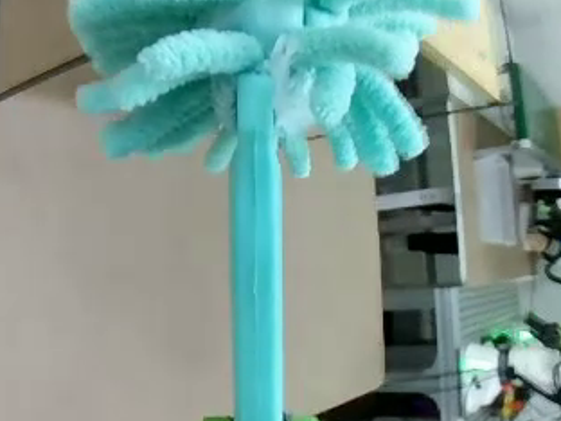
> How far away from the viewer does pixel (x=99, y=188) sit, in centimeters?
Looks like 64cm.
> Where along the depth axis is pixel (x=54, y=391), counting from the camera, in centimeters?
The depth is 57cm.
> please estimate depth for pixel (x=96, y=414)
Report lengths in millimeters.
I'd estimate 608mm.
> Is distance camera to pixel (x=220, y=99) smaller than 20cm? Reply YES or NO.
YES.
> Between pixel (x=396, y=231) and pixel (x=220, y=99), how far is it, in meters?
That's roughly 3.25m.
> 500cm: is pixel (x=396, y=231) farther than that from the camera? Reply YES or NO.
NO.
